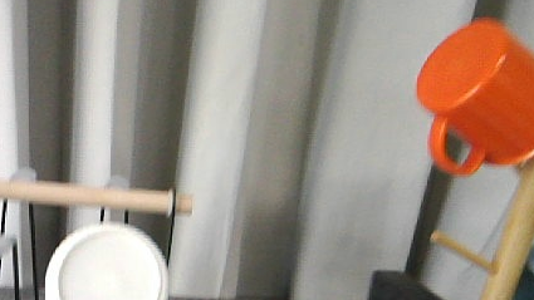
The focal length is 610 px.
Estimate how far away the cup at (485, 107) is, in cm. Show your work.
Actual size ≈ 8.5 cm
Edges: (443, 168), (527, 49)
Size in the image = √((527 - 443)² + (168 - 49)²) = 146 px
Depth = focal length × actual size / size in the image = 610 × 8.5 / 146 = 35.5 cm
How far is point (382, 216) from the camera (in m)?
0.590
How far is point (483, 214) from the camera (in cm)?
60.6
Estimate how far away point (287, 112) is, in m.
0.590
